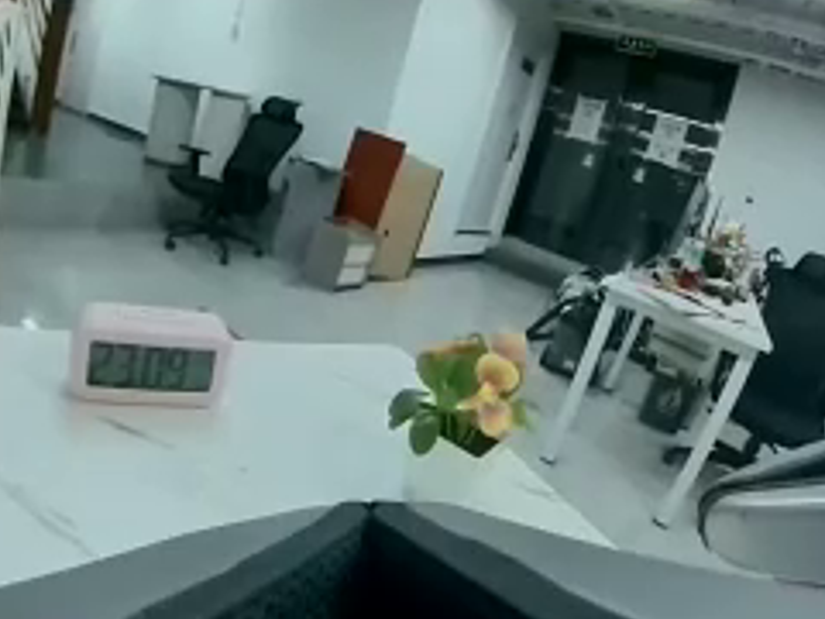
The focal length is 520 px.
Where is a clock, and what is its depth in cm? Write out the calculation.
Pixel: (128, 352)
Endpoints: (75, 350), (229, 359)
Span in pixels = √((229 − 75)² + (359 − 350)²) = 154 px
Actual span ≈ 13.0 cm
Distance = focal length × actual span / span in pixels = 520 × 13.0 / 154 = 43.9 cm
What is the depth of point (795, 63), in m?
3.342
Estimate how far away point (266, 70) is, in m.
3.809
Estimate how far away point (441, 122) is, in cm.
371.1
